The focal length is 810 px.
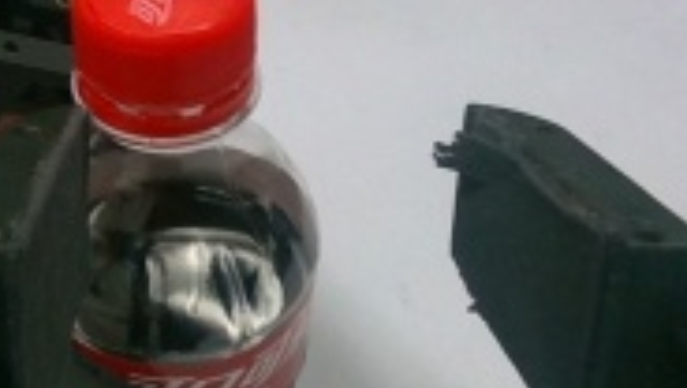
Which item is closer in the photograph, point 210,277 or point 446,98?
point 210,277

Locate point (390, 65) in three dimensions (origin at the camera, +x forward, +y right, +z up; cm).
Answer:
(40.9, 2.2, 6.4)

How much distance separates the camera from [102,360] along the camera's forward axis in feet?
0.506

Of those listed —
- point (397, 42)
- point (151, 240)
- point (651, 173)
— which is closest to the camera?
point (151, 240)

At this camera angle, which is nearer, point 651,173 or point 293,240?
point 293,240

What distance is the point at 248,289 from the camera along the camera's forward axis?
0.504 ft

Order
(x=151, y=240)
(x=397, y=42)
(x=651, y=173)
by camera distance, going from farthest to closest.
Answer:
(x=397, y=42) → (x=651, y=173) → (x=151, y=240)

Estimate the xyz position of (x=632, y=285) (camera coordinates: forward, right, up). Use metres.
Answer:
(0.076, 0.024, -0.008)

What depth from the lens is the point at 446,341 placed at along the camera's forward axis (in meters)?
0.309

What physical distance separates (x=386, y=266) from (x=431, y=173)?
0.055 metres

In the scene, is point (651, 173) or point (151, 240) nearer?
point (151, 240)

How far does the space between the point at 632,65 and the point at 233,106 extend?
0.333 metres

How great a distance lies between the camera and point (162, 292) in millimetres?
149

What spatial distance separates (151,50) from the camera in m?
0.118

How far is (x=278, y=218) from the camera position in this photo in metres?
0.158

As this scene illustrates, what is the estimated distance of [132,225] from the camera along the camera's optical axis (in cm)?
14.5

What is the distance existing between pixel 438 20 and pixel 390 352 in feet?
0.666

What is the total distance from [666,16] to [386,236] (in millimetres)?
219

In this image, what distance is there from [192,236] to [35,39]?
70 mm

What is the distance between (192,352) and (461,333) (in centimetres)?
17.5

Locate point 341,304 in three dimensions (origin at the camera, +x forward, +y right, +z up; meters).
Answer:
(0.314, -0.002, -0.041)

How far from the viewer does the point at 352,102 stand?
15.32 inches

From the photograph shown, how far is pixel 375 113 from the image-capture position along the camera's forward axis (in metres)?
0.385
